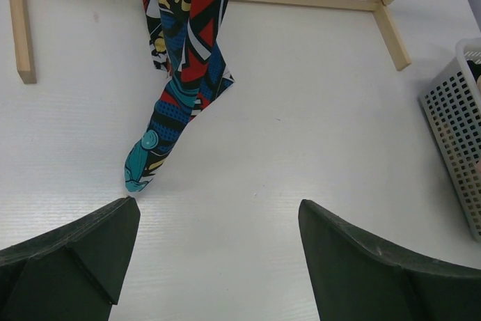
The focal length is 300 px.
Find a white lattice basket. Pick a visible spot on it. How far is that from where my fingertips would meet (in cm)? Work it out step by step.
Where the fingertips would meet: pixel (217, 204), depth ~ 14.9 cm
White lattice basket: pixel (463, 160), depth ~ 47.5 cm
Ahead = object depth - fingertip depth = 47.5 - 14.9 = 32.6 cm
Right of the fingertips ~ 38.2 cm
Down from the fingertips ~ -3.3 cm
Total distance = sqrt(ahead**2 + right**2 + down**2) = sqrt(32.6**2 + 38.2**2 + (-3.3)**2) = 50.3 cm
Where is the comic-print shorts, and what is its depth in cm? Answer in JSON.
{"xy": [186, 69], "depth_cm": 19.0}
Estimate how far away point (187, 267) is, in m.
0.326
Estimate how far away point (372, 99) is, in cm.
50.6
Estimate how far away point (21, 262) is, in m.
0.070
